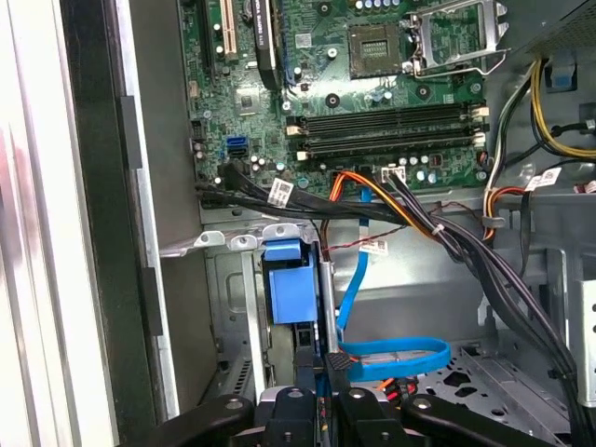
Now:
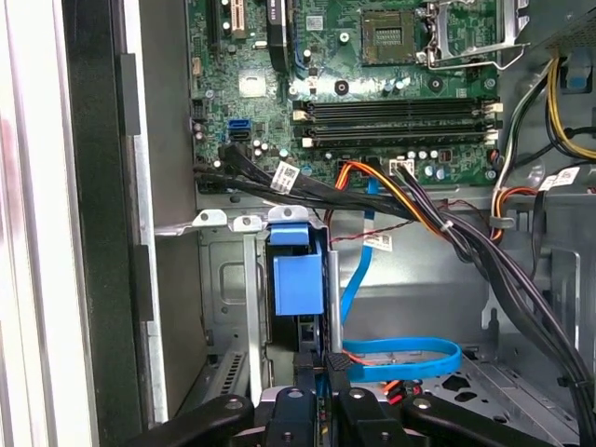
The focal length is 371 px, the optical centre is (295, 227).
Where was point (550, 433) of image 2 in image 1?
[544, 424]
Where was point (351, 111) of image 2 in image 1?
[343, 122]
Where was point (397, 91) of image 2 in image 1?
[386, 101]
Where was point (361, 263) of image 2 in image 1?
[358, 268]
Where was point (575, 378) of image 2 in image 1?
[562, 370]
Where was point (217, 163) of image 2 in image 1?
[218, 179]
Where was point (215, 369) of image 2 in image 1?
[226, 375]
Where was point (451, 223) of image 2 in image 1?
[441, 226]
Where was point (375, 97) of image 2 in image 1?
[366, 107]
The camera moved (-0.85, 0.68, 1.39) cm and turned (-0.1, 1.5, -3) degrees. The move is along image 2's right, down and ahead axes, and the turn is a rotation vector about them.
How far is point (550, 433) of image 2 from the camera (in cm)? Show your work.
Match in image 1: (544, 424)
Lens distortion: small
Corrected for the turn = (544, 424) rotated by (0.1, -1.5, 3) degrees = (520, 432)
Shift in x = 520 - 550 = -30 px
Pixels from centre = 520 - 295 = 225 px
Depth = (focal length * move right - pixels from centre * move ahead) / shift = (371 * (-0.85) - 225 * 1.39) / (-30) = (-315.35 - 312.75) / (-30) = -628.1 / (-30) = 20.9 cm
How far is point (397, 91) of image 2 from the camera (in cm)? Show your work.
Match in image 1: (386, 101)
Lens distortion: small
Corrected for the turn = (386, 101) rotated by (0.1, -1.5, 3) degrees = (382, 106)
Shift in x = 382 - 397 = -15 px
Pixels from centre = 382 - 295 = 87 px
Depth = (focal length * move right - pixels from centre * move ahead) / shift = (371 * (-0.85) - 87 * 1.39) / (-15) = (-315.35 - 120.93) / (-15) = -436.28 / (-15) = 29.1 cm
